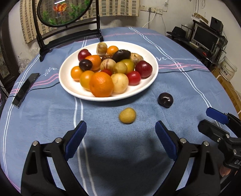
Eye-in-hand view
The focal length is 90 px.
### What does the yellow fruit at column 127, row 115 measure across?
2.6 cm

### Tell me: the dark plum at column 165, row 99 or the yellow fruit at column 127, row 115, which is nearer the camera?
the yellow fruit

### Between the yellow fruit at column 127, row 115 and the desk at column 188, row 105, how far is it?
14.8 cm

